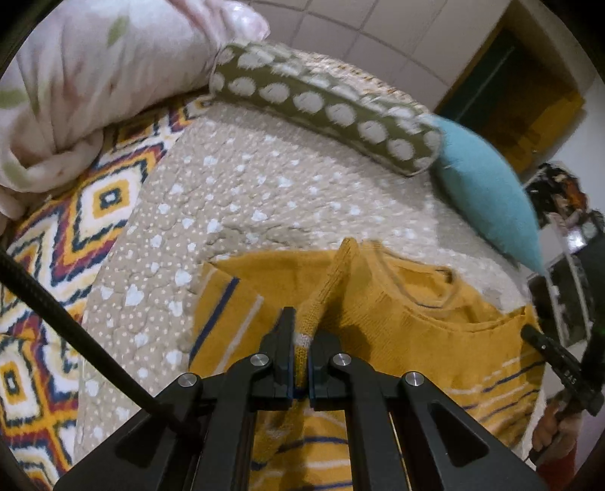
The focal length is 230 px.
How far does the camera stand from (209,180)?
9.53 inches

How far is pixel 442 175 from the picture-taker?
14.53 inches

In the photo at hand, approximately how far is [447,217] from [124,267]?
49.8cm

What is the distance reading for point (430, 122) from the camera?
1.002 feet

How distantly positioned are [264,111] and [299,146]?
0.098m

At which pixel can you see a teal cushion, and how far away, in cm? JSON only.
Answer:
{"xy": [488, 189], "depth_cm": 30.6}

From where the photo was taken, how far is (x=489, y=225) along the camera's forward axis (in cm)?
35.6

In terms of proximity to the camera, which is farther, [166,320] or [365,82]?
[365,82]

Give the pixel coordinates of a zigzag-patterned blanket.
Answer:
[68,234]

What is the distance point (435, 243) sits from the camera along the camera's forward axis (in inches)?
13.18

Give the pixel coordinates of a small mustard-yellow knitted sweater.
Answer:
(424,325)

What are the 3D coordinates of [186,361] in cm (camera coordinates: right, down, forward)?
(-8.8, 8.2, 14.9)

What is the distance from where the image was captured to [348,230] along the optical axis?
10.95 inches

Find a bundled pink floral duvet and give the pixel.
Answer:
[83,87]

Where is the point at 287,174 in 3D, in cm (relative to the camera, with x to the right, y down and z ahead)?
(-1.9, -10.3, 28.8)

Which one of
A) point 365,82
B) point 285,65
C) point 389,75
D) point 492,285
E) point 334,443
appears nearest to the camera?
point 334,443

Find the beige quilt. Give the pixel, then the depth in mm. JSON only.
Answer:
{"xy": [235, 196], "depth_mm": 245}

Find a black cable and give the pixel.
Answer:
(76,340)

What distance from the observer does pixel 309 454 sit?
4.68 inches

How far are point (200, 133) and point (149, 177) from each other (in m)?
0.110

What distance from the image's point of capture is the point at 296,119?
13.40 inches

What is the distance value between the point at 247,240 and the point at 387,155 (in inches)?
10.93

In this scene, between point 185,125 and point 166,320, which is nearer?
point 166,320
